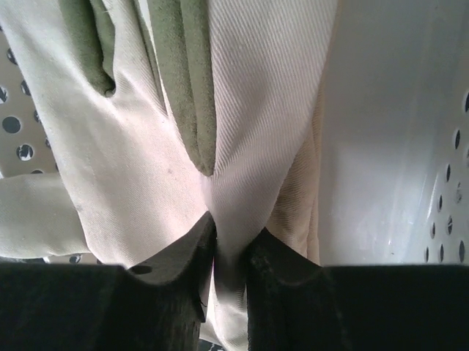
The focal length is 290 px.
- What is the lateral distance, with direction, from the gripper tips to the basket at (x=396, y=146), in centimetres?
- Right by 8.1 centimetres.
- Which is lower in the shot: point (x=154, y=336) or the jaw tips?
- Point (x=154, y=336).
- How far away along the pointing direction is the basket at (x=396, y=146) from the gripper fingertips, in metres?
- About 0.020 metres.
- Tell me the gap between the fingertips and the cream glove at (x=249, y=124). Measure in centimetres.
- About 7.3 centimetres.
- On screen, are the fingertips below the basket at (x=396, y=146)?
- Yes.
